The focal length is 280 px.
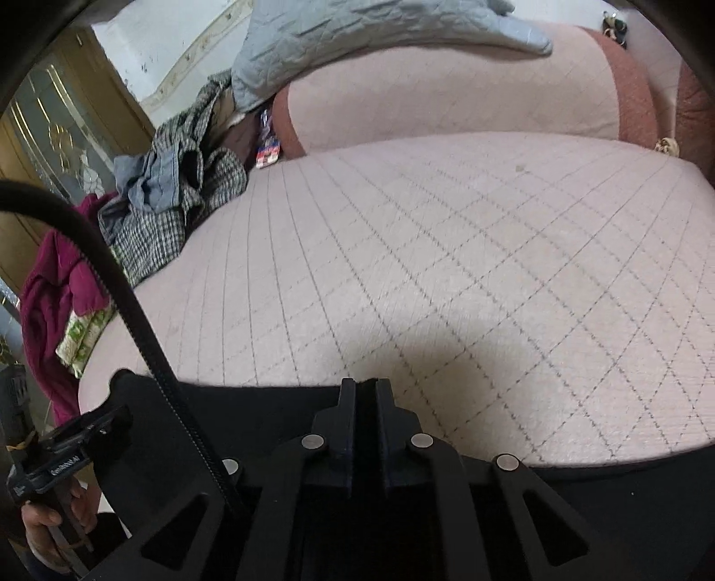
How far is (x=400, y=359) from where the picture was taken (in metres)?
0.162

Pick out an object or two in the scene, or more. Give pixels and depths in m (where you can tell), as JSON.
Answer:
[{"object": "pants", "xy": [267, 402], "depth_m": 0.160}, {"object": "black cable", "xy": [125, 291]}]

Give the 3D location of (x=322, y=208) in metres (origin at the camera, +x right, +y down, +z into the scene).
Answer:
(-0.042, -0.128, 0.307)

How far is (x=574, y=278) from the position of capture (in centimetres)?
14.1

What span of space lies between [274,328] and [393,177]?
21.9cm

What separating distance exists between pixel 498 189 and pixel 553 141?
0.178 meters

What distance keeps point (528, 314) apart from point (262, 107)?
69.9 cm

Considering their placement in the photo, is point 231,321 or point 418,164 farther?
point 418,164

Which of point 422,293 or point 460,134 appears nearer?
point 422,293

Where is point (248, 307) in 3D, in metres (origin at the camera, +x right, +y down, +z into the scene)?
(-0.104, -0.008, 0.248)

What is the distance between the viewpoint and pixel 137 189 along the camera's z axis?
400 mm

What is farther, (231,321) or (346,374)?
(231,321)

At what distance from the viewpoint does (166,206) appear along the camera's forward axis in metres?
0.406

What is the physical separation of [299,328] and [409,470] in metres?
0.155

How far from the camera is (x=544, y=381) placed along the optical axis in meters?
0.119

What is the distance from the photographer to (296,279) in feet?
0.799

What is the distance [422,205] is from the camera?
9.48 inches

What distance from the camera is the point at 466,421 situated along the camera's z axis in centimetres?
12.6
